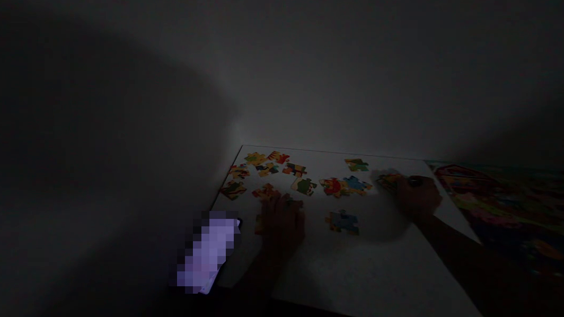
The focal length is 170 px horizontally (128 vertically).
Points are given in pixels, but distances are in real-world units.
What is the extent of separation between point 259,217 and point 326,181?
22.1 cm

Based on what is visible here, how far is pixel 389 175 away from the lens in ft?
1.618

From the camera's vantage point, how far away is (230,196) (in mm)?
432

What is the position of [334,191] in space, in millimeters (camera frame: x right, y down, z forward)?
(134, 112, 460)

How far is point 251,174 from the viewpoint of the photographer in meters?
0.480

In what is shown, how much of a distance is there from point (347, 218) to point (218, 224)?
30.7 centimetres

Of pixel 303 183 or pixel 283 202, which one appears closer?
pixel 283 202

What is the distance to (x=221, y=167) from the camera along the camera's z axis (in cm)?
44.7

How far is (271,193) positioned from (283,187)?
0.042m

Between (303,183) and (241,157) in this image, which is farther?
(241,157)

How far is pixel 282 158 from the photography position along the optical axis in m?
0.535

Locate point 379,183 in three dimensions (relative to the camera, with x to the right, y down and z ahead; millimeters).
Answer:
(256, 86, 483)

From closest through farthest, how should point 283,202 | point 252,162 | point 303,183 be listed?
point 283,202
point 303,183
point 252,162

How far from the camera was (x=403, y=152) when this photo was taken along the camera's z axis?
0.584m

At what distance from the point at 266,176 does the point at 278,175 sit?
35 mm

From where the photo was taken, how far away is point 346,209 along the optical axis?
0.426 metres

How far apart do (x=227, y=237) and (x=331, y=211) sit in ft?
0.870

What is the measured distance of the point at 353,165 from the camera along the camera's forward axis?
1.753 ft

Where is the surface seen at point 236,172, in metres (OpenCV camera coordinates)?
(-0.138, 0.054, 0.487)

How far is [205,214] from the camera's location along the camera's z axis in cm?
41.3

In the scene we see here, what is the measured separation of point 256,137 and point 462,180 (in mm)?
598

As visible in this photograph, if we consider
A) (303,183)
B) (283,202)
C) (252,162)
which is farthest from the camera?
(252,162)

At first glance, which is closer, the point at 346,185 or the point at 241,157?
the point at 346,185
